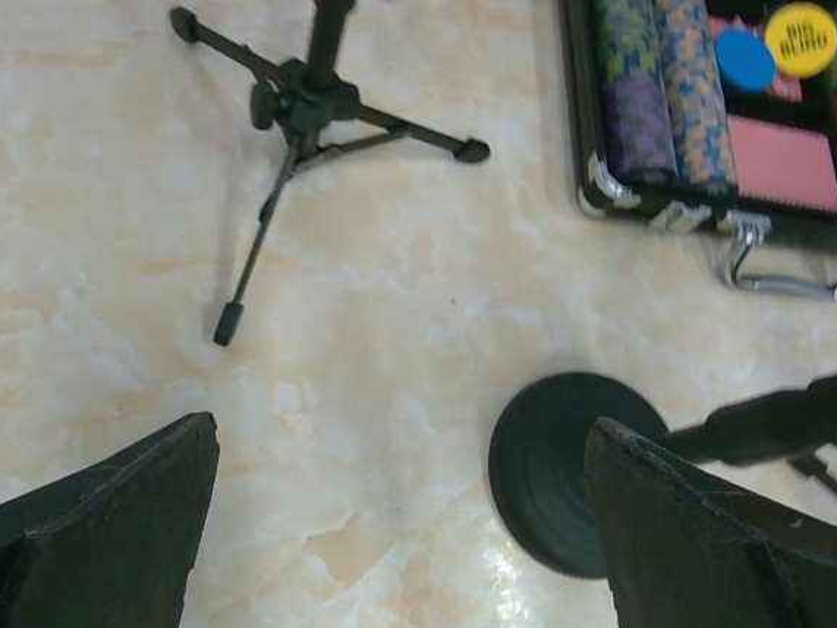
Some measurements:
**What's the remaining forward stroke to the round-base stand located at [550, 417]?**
10.9 cm

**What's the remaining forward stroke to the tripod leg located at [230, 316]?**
13.0 cm

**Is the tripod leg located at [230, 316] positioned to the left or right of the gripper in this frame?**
left

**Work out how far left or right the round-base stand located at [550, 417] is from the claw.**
right: 8.2 cm

